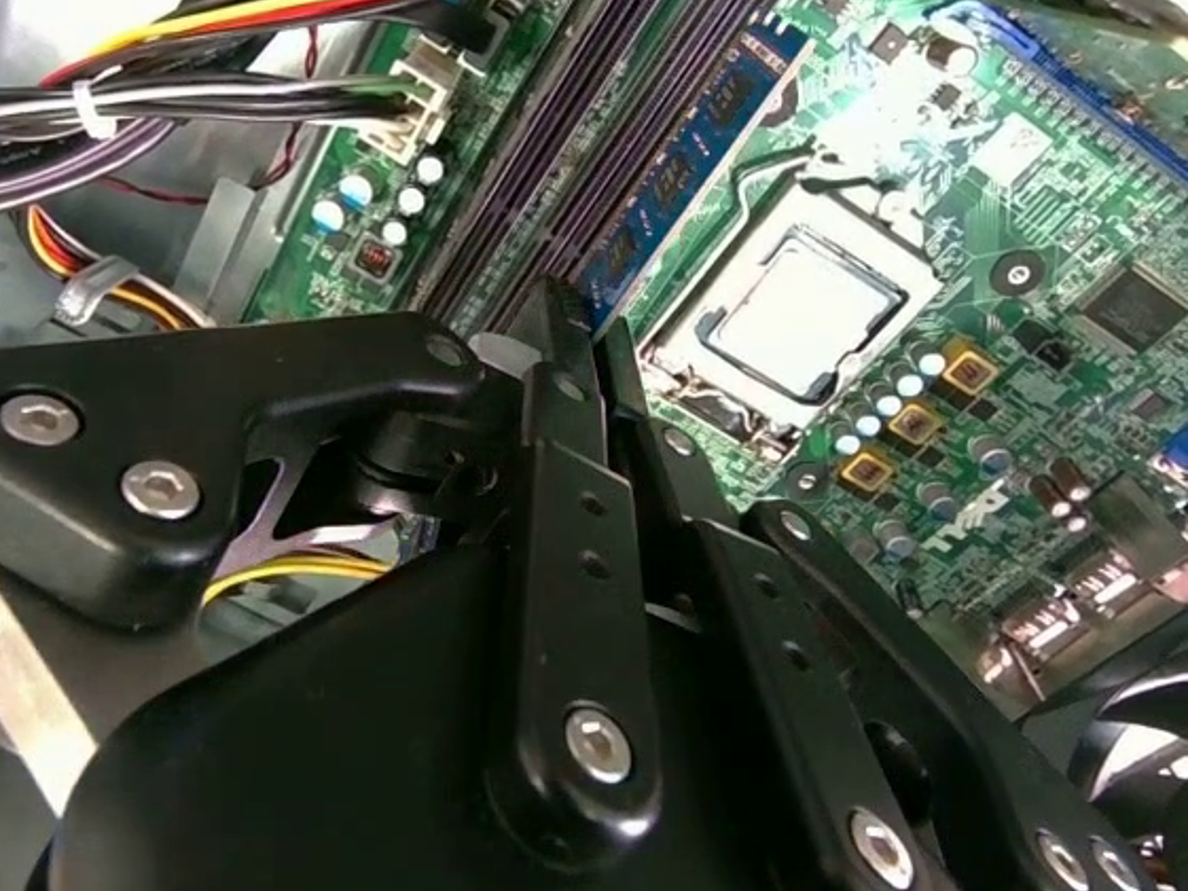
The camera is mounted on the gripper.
Is the claim 'the motherboard near (879, 214) is not on the right side of the photo' correct?
No.
In a list sorted by decreasing x-coordinate, would an object exactly at the image centre come before or after the processor socket near (814, 288)?
After.
Is the processor socket near (814, 288) farther from the left or right edge of the photo?
Left.
